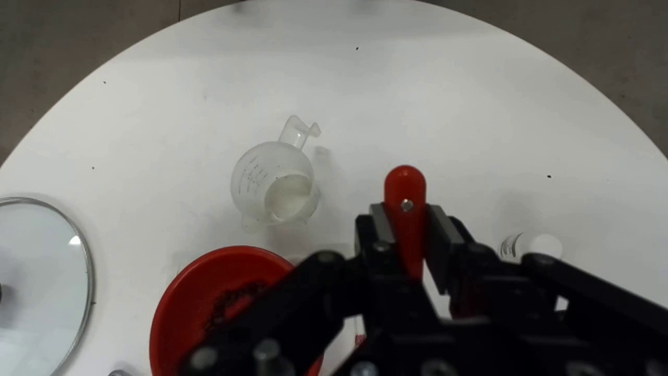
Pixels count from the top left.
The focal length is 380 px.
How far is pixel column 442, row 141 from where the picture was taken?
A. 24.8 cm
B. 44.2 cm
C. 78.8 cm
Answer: B.
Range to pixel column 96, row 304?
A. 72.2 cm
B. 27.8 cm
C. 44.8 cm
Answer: C.
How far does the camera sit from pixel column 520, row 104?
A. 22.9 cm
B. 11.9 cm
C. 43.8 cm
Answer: C.
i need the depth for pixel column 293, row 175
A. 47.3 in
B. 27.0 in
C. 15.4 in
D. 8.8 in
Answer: C.
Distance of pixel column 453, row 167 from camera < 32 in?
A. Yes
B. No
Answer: A.
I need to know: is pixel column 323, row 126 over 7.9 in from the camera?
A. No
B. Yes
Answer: B.
